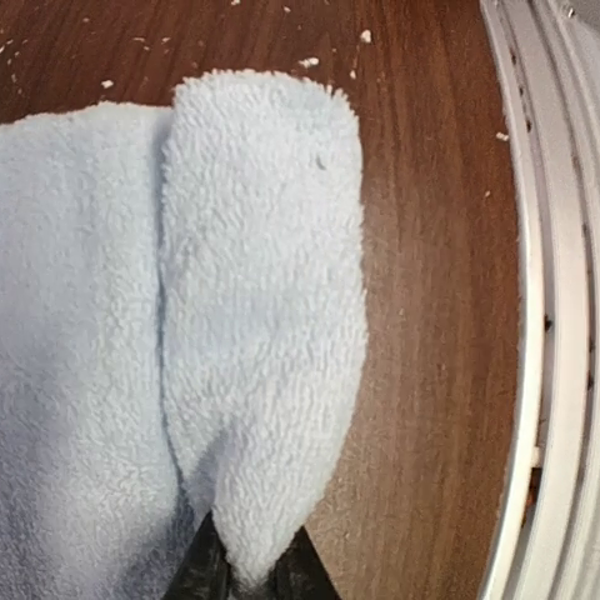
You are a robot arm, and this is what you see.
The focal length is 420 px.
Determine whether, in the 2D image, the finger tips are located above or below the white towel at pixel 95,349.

Below

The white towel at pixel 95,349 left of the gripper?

Yep

